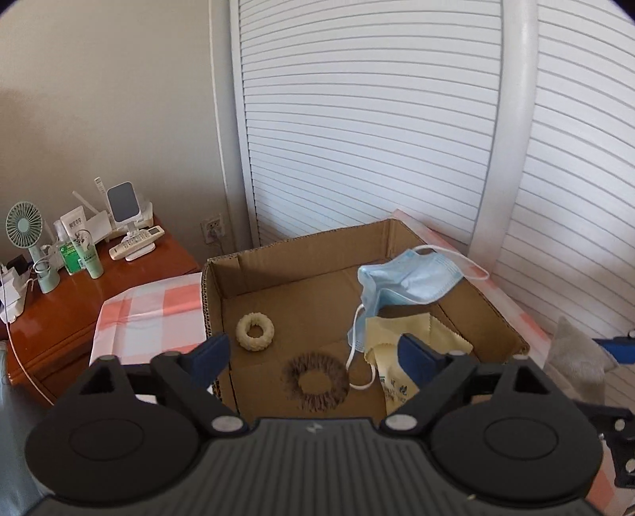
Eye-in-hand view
Depth to the point at (153, 264), please. Report lengths in m. -> 0.54
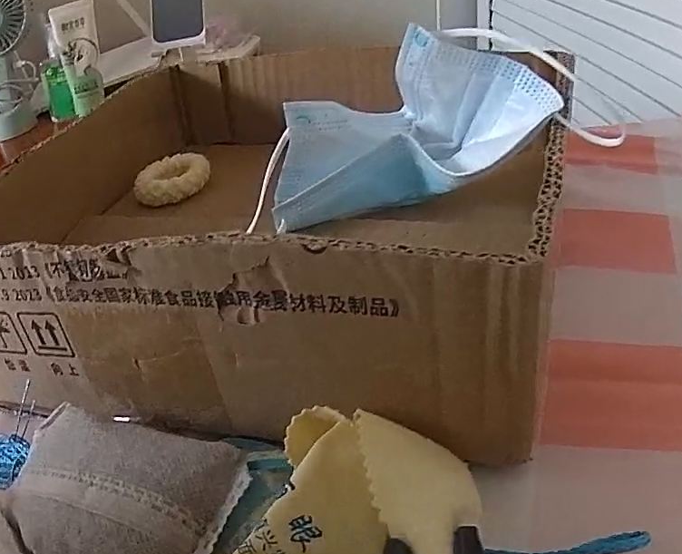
Depth to the point at (462, 78), please. Report lengths in m. -> 0.28
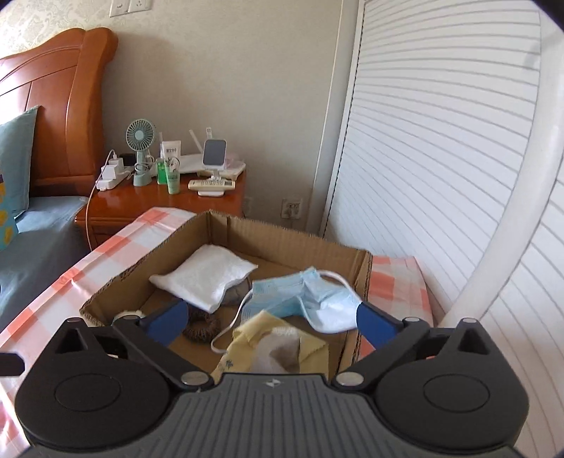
Depth to the point at (225, 43), please. Report lengths in m. -> 0.71
